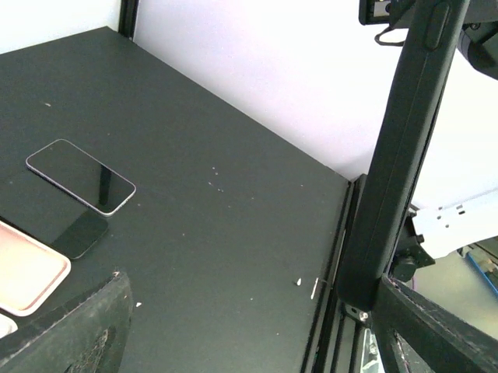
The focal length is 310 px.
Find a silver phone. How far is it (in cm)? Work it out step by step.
Position in the image: (59, 162)
Opposite edges: (40, 150), (124, 203)
Size in the image = √((124 - 40)² + (203 - 150)²) = 99 px
Physical size ≈ 15.1 cm
Depth = focal length × physical size / size in the image = 310 × 15.1 / 99 = 47.3 cm
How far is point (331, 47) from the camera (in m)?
0.629
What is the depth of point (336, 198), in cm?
69.0
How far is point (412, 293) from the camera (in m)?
0.078
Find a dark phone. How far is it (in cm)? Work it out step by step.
Position in the image: (39, 209)
Opposite edges: (34, 237), (62, 191)
Size in the image = √((62 - 34)² + (237 - 191)²) = 54 px
Physical size ≈ 7.4 cm
Depth = focal length × physical size / size in the image = 310 × 7.4 / 54 = 42.5 cm
